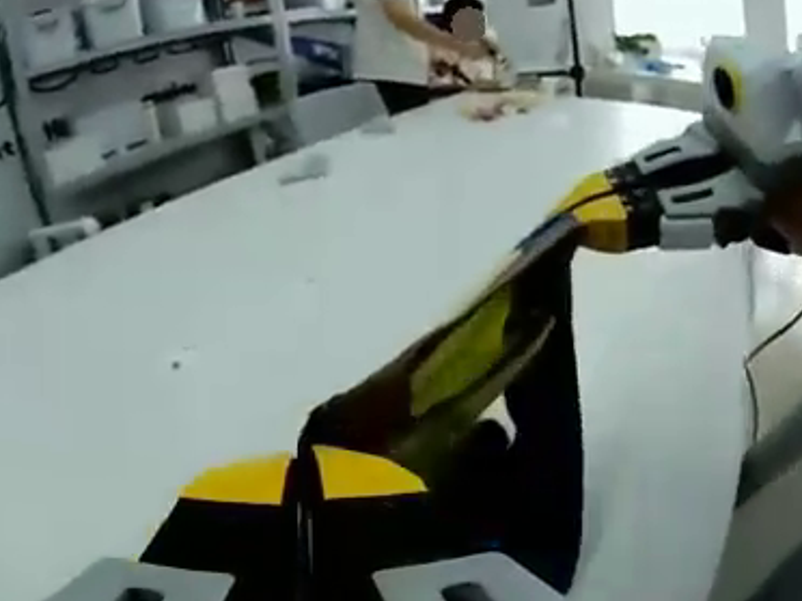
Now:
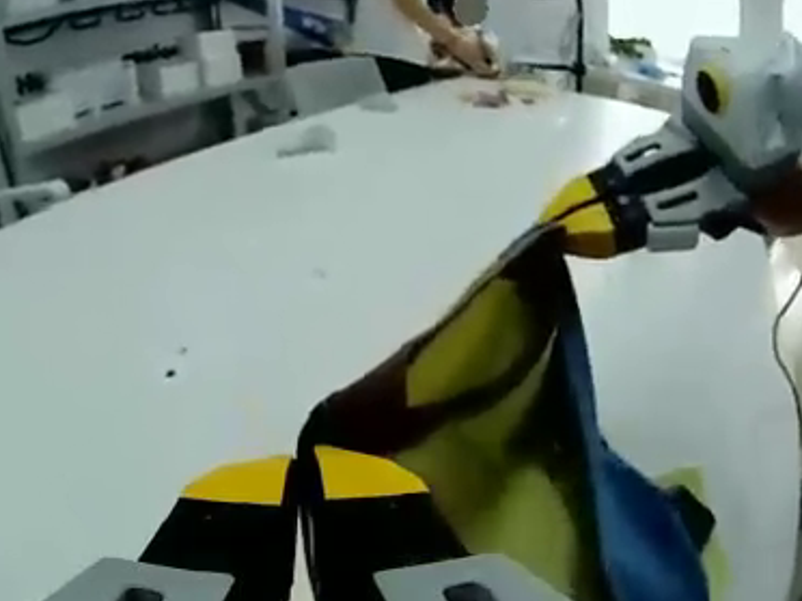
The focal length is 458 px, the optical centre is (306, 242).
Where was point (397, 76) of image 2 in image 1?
[398, 98]
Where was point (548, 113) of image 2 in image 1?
[544, 120]
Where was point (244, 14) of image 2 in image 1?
[256, 47]
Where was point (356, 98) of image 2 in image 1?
[358, 123]
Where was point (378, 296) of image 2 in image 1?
[348, 297]
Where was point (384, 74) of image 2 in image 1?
[385, 97]
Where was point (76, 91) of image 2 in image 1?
[101, 133]
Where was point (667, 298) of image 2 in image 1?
[618, 283]
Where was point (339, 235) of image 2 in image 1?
[323, 250]
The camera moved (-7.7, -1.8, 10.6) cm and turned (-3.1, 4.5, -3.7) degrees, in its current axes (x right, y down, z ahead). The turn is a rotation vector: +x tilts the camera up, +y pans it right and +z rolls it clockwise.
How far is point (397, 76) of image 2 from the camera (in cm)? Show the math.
In image 1: (398, 98)
Lens distortion: too large to triangulate
Estimated depth ≈ 182.1 cm
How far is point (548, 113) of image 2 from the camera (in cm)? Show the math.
In image 1: (544, 120)
Lens distortion: too large to triangulate
Estimated depth ≈ 129.4 cm
